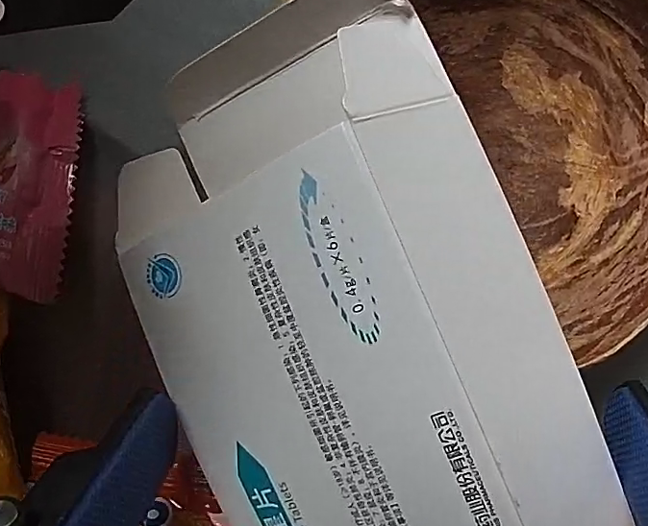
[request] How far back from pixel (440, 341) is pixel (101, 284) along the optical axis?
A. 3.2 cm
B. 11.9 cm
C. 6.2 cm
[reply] C
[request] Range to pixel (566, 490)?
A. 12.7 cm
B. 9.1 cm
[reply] B
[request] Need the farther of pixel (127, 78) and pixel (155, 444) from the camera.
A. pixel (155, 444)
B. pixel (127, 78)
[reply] B
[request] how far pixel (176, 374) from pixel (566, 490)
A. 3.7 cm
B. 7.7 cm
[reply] B
